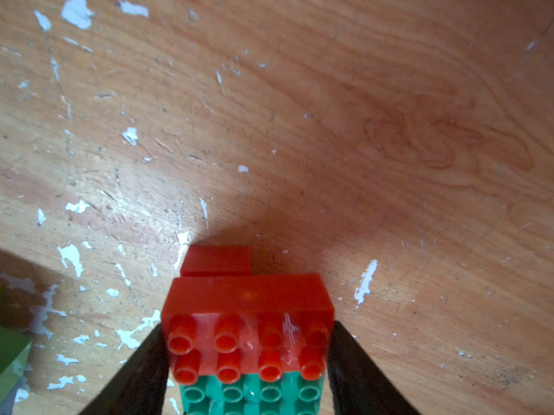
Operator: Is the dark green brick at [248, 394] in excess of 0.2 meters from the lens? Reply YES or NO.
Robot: NO
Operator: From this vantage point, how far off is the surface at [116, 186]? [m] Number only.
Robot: 0.101
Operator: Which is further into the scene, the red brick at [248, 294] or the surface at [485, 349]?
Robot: surface at [485, 349]
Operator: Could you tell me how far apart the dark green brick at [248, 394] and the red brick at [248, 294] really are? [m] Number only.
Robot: 0.039
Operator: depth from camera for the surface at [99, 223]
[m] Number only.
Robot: 0.106
